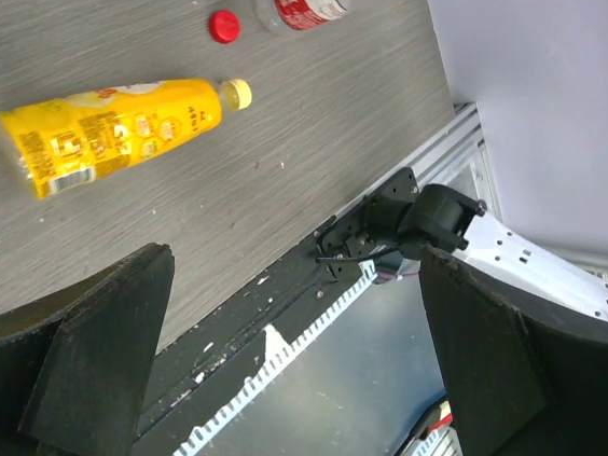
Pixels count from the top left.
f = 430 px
Could you tell me the width of the bottle located at (68, 142) in centimetres?
Answer: roughly 6.2 cm
Measure the bottle located at (68, 142) for me, longest side. [centimetres]
Answer: roughly 21.4 cm
What's the depth of the bottle located at (68, 142) in this frame in centimetres?
Answer: roughly 30.1 cm
